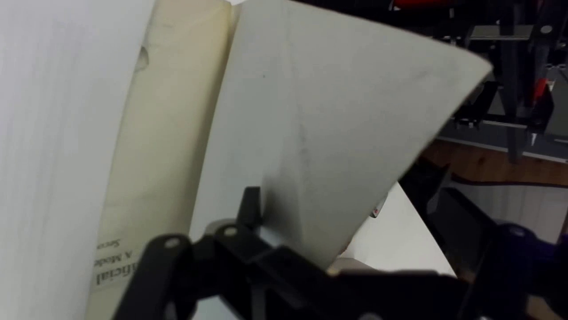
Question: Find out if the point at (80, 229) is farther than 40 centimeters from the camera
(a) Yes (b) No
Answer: b

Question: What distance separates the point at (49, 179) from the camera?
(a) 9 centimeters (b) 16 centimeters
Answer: b

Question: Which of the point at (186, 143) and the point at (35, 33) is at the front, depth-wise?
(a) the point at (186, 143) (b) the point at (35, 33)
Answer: b

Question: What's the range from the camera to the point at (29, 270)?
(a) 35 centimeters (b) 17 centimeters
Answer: b

